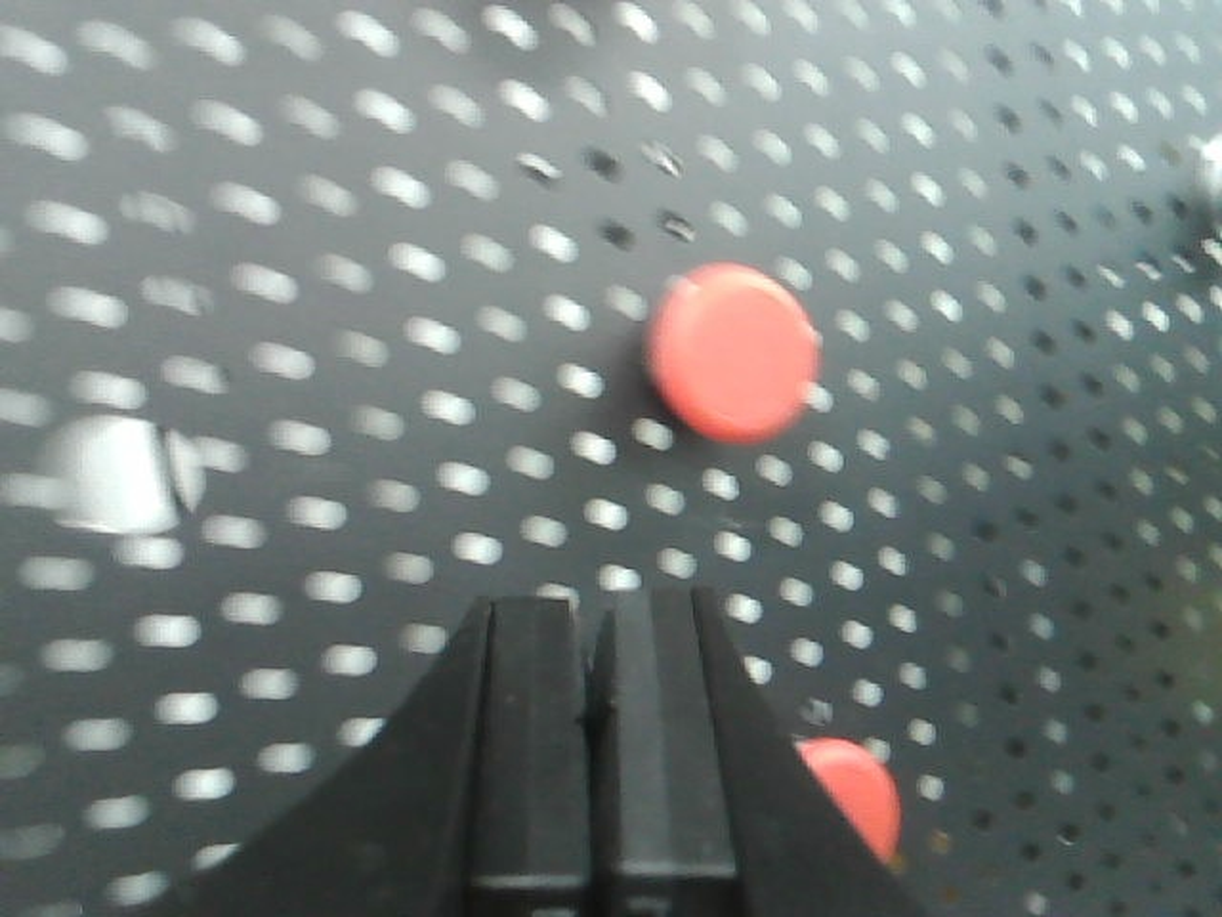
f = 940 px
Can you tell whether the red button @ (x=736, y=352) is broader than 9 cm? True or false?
false

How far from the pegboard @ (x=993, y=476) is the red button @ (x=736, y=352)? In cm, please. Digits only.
10.4

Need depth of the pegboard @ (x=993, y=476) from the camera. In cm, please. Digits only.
26.8

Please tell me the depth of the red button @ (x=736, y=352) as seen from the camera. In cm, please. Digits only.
21.2

